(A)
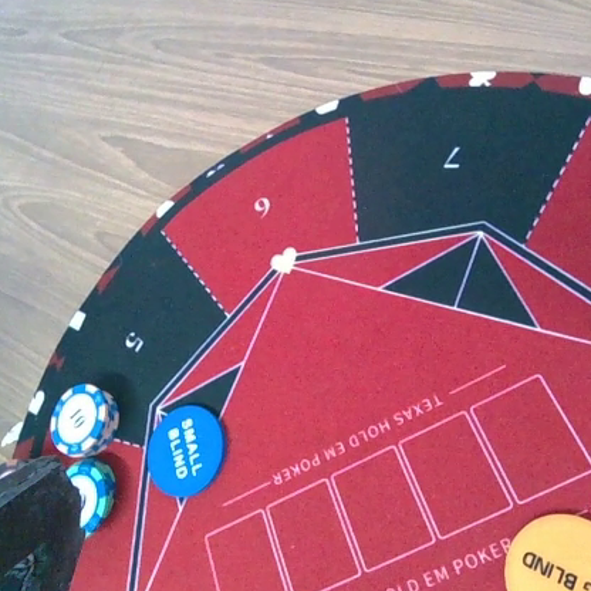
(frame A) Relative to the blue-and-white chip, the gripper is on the right.
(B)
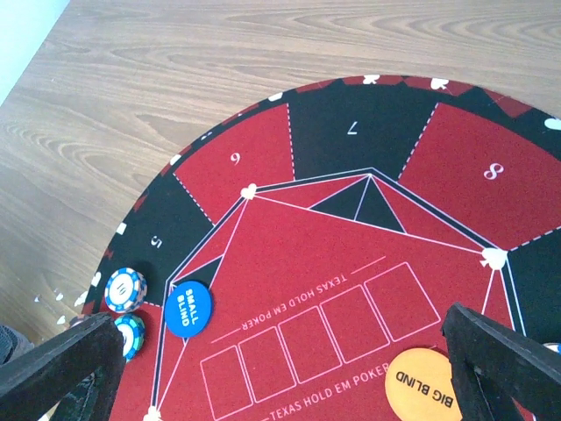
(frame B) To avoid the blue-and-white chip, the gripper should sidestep right.
